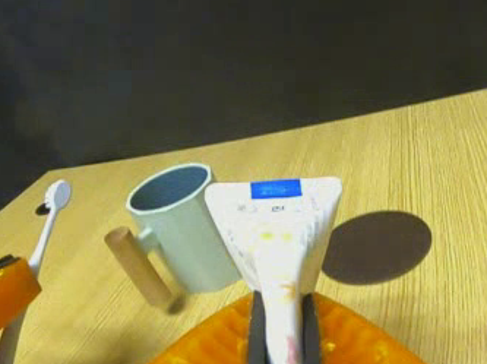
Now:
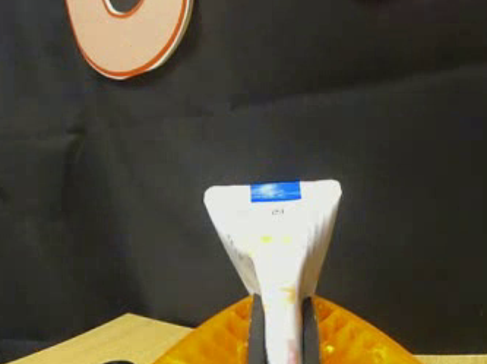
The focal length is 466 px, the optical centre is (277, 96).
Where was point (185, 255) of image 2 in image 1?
[79, 93]
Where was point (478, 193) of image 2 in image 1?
out of view
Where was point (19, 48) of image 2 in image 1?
out of view
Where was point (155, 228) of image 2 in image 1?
[54, 80]
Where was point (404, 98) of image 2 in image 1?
out of view
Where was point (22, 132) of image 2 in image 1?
out of view
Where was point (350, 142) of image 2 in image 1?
out of view
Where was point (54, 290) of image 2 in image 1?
out of view
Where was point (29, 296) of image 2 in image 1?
out of view
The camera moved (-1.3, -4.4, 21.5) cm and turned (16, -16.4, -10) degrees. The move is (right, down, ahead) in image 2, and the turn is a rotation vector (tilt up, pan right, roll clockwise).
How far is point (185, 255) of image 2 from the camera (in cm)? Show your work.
In image 1: (79, 93)
Lens distortion: too large to triangulate
Depth by eye: about 45.8 cm
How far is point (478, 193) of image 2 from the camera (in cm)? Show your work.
In image 1: out of view, so can't triangulate
Depth by eye: about 27.7 cm
